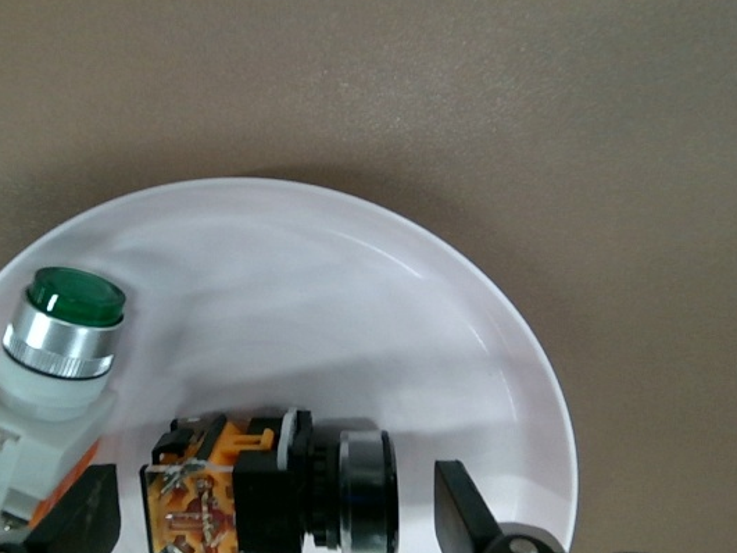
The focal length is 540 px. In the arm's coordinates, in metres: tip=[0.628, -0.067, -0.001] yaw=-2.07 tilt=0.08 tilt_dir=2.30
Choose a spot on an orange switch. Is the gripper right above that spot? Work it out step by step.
Orange switch: pixel (265, 495)
Spot straight below the gripper: (275, 471)
Gap right in the picture: about -0.001 m
Gap up in the picture: about 0.008 m (measured in the arm's xy plane; from this camera angle, the point appears below the landing spot)
Picture right, in the arm's axes = (cos(yaw), sin(yaw)) = (cos(-2.07), sin(-2.07)) = (-0.479, -0.878)
Picture up, in the arm's axes = (-sin(yaw), cos(yaw)) = (0.878, -0.479)
Move = gap right * picture right + gap up * picture up = -0.001 * (-0.479, -0.878) + 0.008 * (0.878, -0.479) = (0.008, -0.003) m
Target = tip + move = (0.628, -0.067) + (0.008, -0.003) = (0.636, -0.070) m
Length of the move = sqrt(0.008^2 + (-0.003)^2) = 0.009 m
Lined up (within 0.02 m)? 0.009 < 0.02, so yes
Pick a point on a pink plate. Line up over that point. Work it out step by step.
Pink plate: pixel (419, 302)
Spot straight below the gripper: (275, 471)
Gap right in the picture: about 0.042 m
Gap up in the picture: about 0.053 m
Picture right, in the arm's axes = (cos(yaw), sin(yaw)) = (cos(-2.07), sin(-2.07)) = (-0.479, -0.878)
Picture up, in the arm's axes = (-sin(yaw), cos(yaw)) = (0.878, -0.479)
Move = gap right * picture right + gap up * picture up = 0.042 * (-0.479, -0.878) + 0.053 * (0.878, -0.479) = (0.026, -0.062) m
Target = tip + move = (0.628, -0.067) + (0.026, -0.062) = (0.654, -0.129) m
Length of the move = sqrt(0.026^2 + (-0.062)^2) = 0.067 m
Lined up before moving (within 0.02 m)? 0.067 >= 0.02, so no
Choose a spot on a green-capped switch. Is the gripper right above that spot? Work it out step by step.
Green-capped switch: pixel (38, 377)
Spot straight below the gripper: (275, 471)
Gap right in the picture: about -0.055 m
Gap up in the picture: about 0.041 m
Picture right, in the arm's axes = (cos(yaw), sin(yaw)) = (cos(-2.07), sin(-2.07)) = (-0.479, -0.878)
Picture up, in the arm's axes = (-sin(yaw), cos(yaw)) = (0.878, -0.479)
Move = gap right * picture right + gap up * picture up = -0.055 * (-0.479, -0.878) + 0.041 * (0.878, -0.479) = (0.062, 0.029) m
Target = tip + move = (0.628, -0.067) + (0.062, 0.029) = (0.690, -0.038) m
Length of the move = sqrt(0.062^2 + 0.029^2) = 0.068 m
Lined up (within 0.02 m)? 0.068 >= 0.02, so no
